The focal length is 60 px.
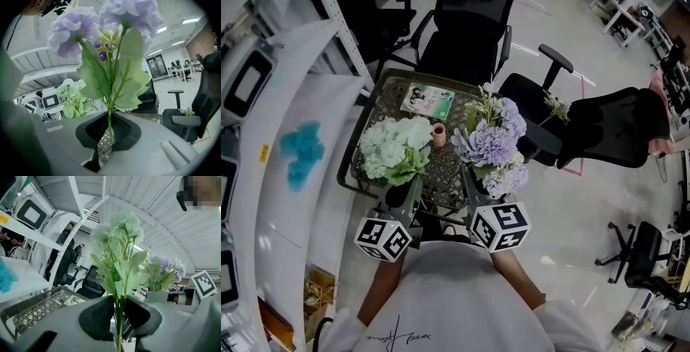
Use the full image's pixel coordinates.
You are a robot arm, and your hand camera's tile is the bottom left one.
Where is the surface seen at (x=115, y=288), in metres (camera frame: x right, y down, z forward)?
(0.007, 0.038, 0.090)

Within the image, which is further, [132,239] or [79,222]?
[79,222]

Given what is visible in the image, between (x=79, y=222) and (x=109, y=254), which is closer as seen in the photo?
(x=109, y=254)

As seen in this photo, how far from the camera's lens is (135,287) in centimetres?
9.6

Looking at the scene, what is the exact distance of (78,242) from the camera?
151.82 inches

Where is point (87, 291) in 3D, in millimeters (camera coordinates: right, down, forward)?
(-466, 539, 1137)

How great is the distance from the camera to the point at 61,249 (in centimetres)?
53.6

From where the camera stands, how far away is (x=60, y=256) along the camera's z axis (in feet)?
1.84

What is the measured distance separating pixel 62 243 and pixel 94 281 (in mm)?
874

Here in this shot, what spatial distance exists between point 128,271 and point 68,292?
0.69 m

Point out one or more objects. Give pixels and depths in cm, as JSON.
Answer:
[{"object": "blooms", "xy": [119, 235], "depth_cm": 9.4}, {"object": "thin stem", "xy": [119, 319], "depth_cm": 8.6}]

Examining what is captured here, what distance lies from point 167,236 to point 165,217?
58.0 cm

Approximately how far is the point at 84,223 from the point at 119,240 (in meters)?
4.25

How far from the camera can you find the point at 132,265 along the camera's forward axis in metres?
0.09

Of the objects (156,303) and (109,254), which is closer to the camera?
(156,303)

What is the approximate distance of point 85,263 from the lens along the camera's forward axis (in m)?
3.92

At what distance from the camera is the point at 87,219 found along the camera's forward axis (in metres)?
3.29

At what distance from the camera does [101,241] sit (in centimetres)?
9.8
